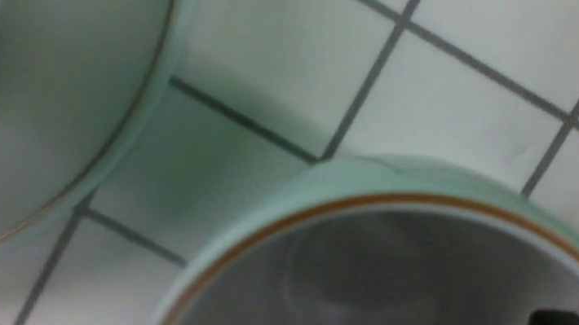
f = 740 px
Depth of the cup located at (364,300) from the viewer? Use a full sentence.
From the lens, the cup located at (364,300) is about 17.8 centimetres away.
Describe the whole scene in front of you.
Two pale green, round dishes that look like cups or bowls, both with brown rims, are seen close up and only partly in view. They are on a white surface with a grid of dark lines, like tiles. A small dark shape pokes in at the bottom right corner, and the image is rather blurry.
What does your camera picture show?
It shows a blurry close-up of two pale green, brown-rimmed cups or bowls on a white surface with dark grid lines.
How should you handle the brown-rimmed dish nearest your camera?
Grip it gently by its rim or side and keep it steady, as it may be breakable.
If you stretched a string from the cup located at (364,300) straight to the point at (2,131), how long would it be? Use a full sentence.
A straight line from the cup located at (364,300) to the point at (2,131) would be 9.1 centimetres long.
Distance from camera to the point at (506,48): does it exceed 9 centimetres?
Yep.
